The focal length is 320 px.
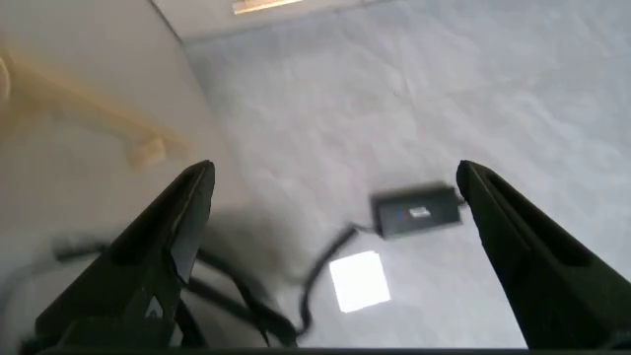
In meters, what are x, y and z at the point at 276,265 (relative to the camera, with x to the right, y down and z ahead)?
(-0.091, 0.214, 0.776)

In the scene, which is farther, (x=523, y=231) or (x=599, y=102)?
(x=599, y=102)

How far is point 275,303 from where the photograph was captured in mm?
764

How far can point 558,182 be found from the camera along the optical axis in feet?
2.617

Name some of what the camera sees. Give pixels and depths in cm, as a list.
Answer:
- black box (414,209): 78.2 cm

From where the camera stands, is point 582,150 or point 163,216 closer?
point 163,216

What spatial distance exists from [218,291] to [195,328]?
6.9 cm

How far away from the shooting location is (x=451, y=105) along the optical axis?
0.833 m

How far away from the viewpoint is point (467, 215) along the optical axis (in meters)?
0.796

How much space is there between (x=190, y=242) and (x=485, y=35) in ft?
3.238

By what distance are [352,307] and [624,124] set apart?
837 millimetres

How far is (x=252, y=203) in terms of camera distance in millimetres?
790

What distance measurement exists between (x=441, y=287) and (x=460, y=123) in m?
0.413

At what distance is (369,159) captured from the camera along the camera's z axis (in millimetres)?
811

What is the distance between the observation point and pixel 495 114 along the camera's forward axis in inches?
32.58

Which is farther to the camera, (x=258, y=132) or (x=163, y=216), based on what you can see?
(x=258, y=132)

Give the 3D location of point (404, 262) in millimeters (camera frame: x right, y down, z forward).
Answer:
(220, 209, 781)

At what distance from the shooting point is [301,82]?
2.700ft
